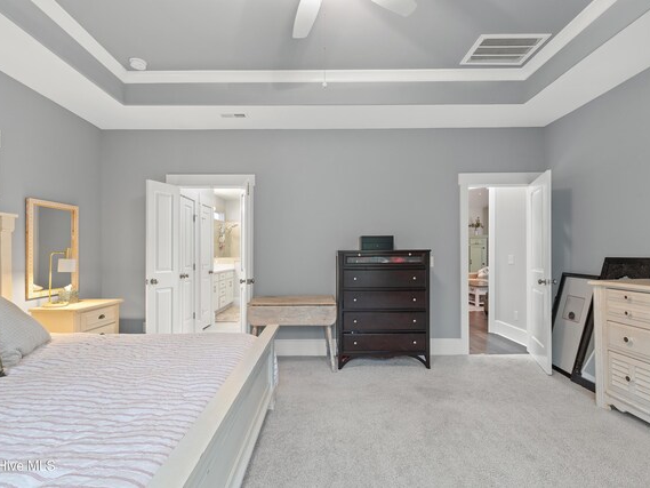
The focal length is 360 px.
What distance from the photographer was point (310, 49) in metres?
3.01

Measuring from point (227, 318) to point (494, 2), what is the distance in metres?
5.64

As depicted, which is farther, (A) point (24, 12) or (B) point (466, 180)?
(B) point (466, 180)

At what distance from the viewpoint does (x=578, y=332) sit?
11.3 feet

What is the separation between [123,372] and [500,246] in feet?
16.1

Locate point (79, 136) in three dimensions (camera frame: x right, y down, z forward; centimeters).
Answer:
(-257, -112, 367)

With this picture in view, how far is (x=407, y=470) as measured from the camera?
2.01m

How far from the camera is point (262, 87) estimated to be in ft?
11.1

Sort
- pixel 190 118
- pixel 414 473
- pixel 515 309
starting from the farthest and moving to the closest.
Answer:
pixel 515 309 → pixel 190 118 → pixel 414 473

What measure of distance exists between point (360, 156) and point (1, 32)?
3.12 meters

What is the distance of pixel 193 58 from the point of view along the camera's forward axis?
313 cm

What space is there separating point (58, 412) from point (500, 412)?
9.12 ft

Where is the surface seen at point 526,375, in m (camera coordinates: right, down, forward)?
(1.94, 1.27, 3.51)

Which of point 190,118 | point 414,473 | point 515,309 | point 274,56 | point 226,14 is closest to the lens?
point 414,473

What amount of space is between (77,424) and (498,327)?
519 centimetres

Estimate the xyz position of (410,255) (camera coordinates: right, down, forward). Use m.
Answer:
(0.86, 0.11, 3.63)

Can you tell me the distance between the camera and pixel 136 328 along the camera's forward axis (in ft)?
13.3

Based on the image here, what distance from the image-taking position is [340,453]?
2158mm

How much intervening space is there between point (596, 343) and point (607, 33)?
2231 millimetres

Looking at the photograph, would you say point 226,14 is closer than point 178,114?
Yes

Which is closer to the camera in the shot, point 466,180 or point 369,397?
point 369,397

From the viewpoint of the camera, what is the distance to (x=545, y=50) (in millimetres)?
3088

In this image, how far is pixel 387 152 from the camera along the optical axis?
4.12m
